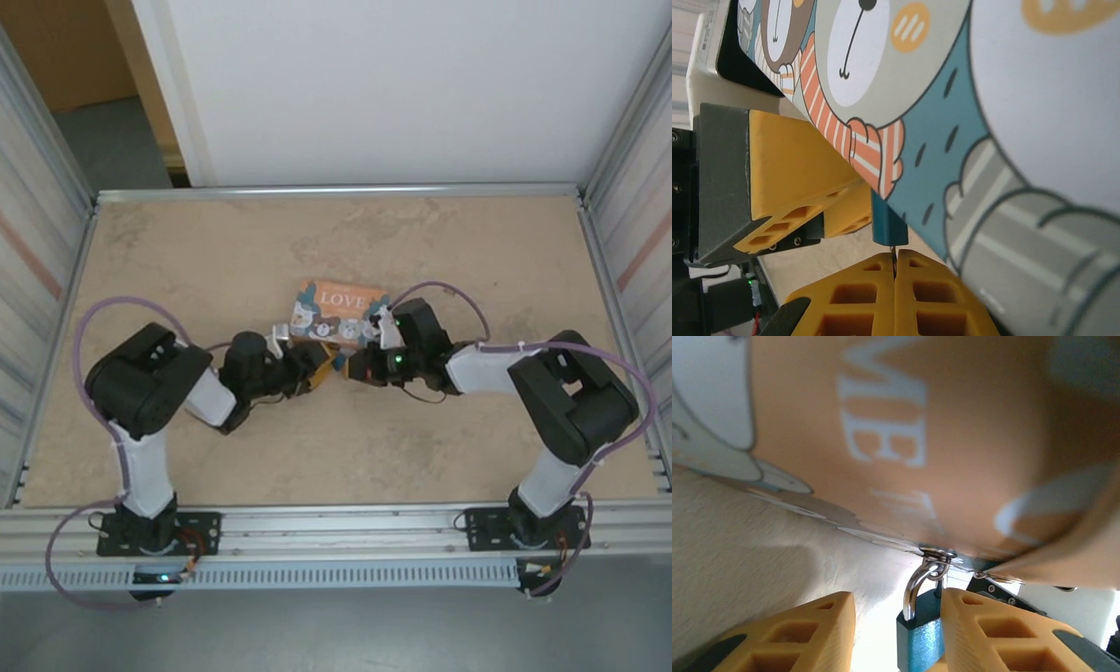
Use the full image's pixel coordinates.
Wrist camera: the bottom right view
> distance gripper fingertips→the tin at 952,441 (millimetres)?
75
